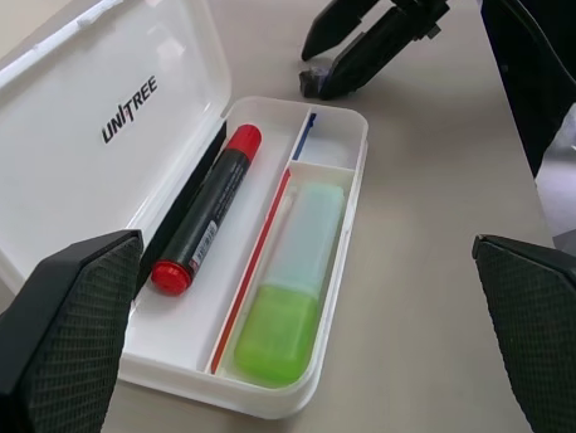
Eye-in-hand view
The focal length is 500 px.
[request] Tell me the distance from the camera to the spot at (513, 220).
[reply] around 10.1 inches
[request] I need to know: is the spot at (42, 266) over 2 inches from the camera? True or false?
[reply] true
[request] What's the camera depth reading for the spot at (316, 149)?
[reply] around 11.7 inches
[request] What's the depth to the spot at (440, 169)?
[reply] around 11.3 inches
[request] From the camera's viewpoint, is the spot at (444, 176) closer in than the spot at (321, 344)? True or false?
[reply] false
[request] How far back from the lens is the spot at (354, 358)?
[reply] around 7.6 inches
